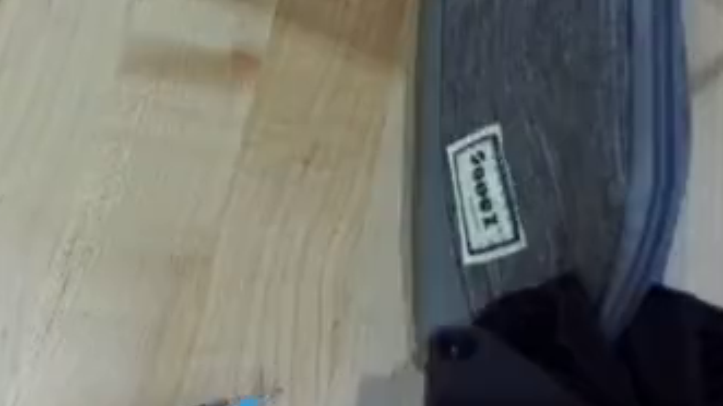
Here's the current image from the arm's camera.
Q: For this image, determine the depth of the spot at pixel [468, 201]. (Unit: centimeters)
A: roughly 22.7 centimeters
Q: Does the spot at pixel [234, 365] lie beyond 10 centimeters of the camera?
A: yes
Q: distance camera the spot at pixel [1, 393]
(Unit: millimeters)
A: roughly 233 millimeters
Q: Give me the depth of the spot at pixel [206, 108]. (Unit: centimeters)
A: roughly 27.4 centimeters
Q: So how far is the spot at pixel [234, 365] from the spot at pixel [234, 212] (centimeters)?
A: roughly 5.0 centimeters
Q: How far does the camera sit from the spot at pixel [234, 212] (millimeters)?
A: roughly 261 millimeters
